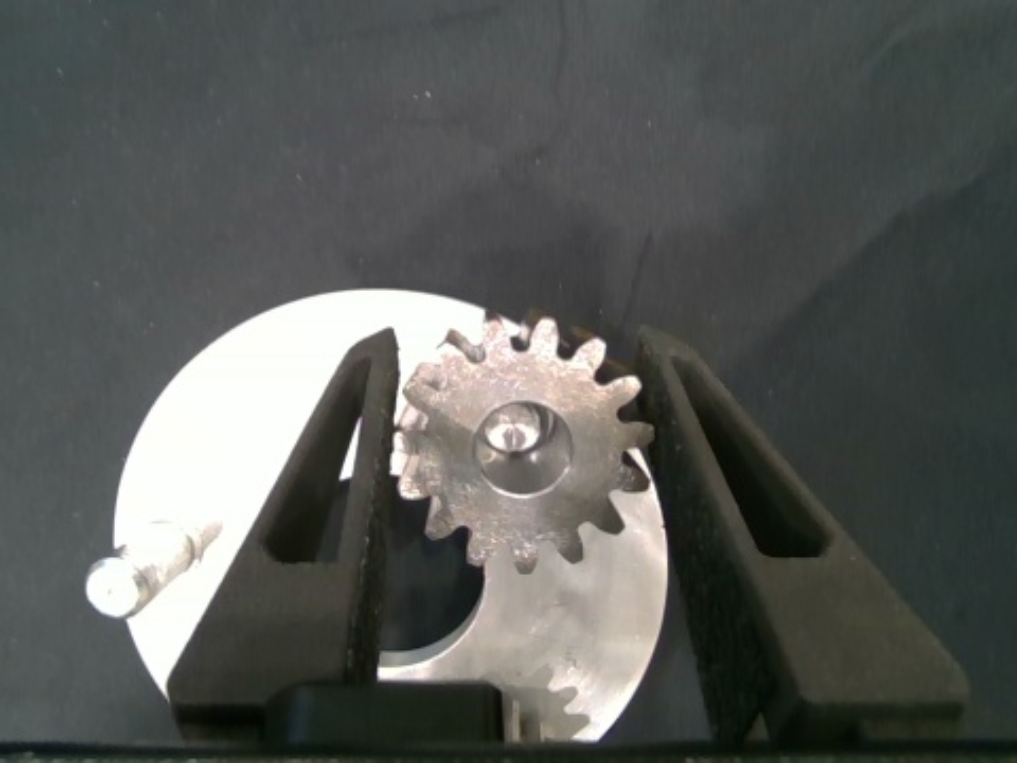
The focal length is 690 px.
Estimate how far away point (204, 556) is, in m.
0.174
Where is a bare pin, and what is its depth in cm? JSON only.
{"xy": [155, 571], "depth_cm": 15.9}
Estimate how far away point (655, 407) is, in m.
0.105
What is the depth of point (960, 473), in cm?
16.0
